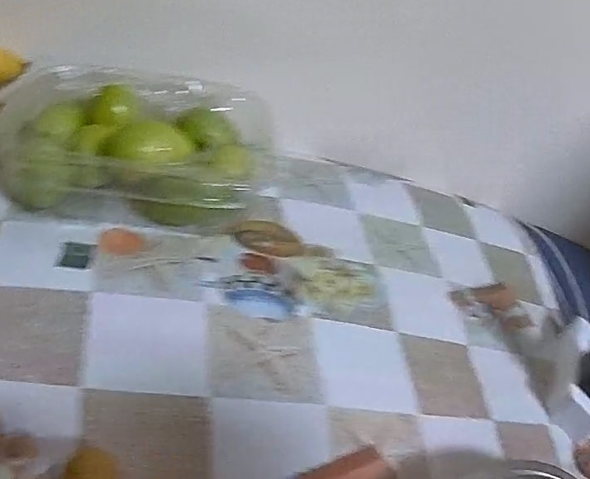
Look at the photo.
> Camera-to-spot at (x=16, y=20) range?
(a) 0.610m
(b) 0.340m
(b) 0.340m
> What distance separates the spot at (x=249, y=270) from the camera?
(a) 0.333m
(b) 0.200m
(a) 0.333m
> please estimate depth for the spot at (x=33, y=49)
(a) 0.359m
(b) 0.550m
(a) 0.359m
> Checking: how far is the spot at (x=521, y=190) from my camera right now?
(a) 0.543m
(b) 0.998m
(a) 0.543m
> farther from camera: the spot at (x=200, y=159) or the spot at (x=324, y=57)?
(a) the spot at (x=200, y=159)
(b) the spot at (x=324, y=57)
(b) the spot at (x=324, y=57)
